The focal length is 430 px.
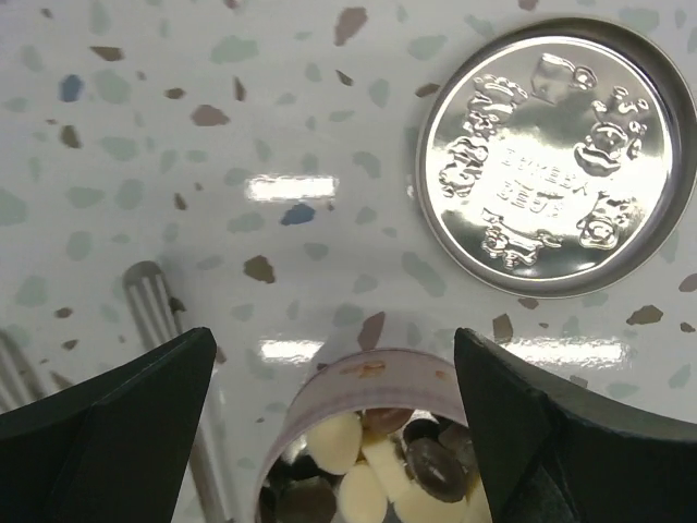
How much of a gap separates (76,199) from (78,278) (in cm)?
4.6

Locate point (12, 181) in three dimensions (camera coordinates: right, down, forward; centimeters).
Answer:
(-20.0, -4.9, 24.5)

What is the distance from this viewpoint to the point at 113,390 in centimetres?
8.8

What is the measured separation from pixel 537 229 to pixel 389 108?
103 mm

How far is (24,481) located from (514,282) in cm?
22.1

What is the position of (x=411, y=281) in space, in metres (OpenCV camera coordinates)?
(0.031, 0.009, 0.238)

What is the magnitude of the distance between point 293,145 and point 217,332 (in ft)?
0.39

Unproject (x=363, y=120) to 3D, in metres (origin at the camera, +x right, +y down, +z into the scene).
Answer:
(0.004, -0.077, 0.227)

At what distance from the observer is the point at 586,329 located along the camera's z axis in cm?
23.6

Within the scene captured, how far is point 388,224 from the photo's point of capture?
234mm

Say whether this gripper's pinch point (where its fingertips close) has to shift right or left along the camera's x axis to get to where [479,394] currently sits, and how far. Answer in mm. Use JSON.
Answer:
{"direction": "right", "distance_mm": 43}

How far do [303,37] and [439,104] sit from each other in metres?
0.08

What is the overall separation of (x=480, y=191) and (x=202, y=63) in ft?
0.54

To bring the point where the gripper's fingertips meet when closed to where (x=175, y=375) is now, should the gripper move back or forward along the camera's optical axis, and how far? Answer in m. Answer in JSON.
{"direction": "back", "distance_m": 0.033}

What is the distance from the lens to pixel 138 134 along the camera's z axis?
23.6 centimetres

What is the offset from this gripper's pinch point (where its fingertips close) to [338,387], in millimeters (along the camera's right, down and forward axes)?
(0, 35, 58)

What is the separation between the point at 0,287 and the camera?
0.839 ft

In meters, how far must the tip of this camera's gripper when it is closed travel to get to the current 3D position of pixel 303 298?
0.10

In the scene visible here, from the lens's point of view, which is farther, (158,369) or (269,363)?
(269,363)

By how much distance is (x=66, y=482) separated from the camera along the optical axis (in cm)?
7.1

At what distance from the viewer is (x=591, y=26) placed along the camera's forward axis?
0.21 meters

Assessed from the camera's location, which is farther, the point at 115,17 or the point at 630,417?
the point at 115,17

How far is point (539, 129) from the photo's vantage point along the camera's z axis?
221 mm

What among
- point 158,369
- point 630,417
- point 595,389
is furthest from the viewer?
point 595,389

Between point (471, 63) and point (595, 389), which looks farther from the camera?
point (595, 389)

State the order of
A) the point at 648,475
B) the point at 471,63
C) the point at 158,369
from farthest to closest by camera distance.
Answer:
the point at 471,63 → the point at 158,369 → the point at 648,475

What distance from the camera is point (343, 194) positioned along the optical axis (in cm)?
23.3
